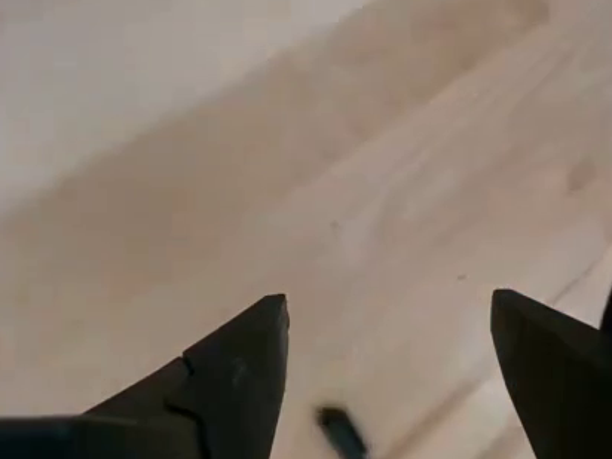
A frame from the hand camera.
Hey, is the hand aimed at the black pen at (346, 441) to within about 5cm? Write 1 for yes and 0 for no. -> 0
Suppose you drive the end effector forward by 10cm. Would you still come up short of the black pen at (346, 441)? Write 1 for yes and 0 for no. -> 0
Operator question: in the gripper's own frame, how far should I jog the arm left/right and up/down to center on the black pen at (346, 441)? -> left: 0.8cm / down: 11.6cm
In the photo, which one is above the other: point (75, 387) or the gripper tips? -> the gripper tips
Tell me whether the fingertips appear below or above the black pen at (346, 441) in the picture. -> above
